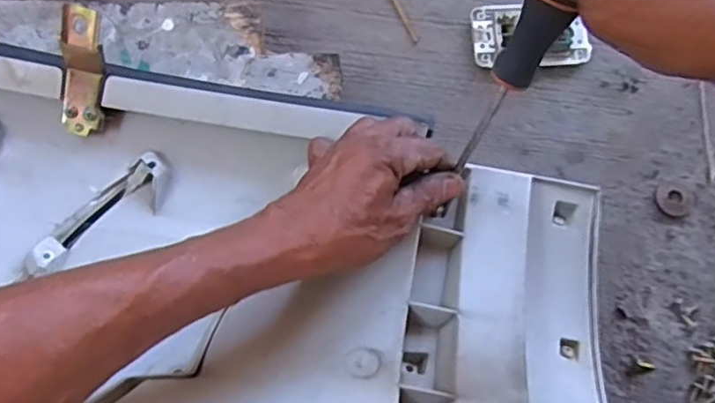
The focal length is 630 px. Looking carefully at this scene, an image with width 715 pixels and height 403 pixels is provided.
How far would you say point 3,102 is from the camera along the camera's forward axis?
465mm

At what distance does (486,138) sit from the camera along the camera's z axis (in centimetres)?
59.4

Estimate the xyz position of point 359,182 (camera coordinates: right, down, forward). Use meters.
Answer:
(0.001, -0.012, 0.378)

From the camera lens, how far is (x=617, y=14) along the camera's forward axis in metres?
0.25

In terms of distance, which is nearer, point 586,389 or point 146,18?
point 586,389

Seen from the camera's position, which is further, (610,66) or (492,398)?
(610,66)

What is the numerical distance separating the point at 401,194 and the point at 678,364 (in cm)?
31.6

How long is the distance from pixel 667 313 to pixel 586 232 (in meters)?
0.15

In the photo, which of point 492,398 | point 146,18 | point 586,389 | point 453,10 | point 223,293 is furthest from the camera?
point 453,10

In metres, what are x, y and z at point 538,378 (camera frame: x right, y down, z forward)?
(0.123, 0.120, 0.433)

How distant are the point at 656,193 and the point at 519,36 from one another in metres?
0.30

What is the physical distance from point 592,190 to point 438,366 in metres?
0.18

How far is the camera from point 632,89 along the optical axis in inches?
23.55

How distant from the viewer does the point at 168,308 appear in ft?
1.04

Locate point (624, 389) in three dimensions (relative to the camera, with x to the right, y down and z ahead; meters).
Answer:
(0.227, 0.159, 0.540)

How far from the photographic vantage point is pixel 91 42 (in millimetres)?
425

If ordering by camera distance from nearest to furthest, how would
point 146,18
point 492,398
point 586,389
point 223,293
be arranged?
point 223,293, point 492,398, point 586,389, point 146,18

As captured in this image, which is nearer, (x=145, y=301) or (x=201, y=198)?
(x=145, y=301)

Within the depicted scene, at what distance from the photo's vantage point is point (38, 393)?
285 millimetres

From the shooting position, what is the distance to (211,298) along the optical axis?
1.099ft

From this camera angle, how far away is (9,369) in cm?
27.4

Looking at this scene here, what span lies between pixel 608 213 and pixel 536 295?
0.16m

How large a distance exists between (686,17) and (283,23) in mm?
441
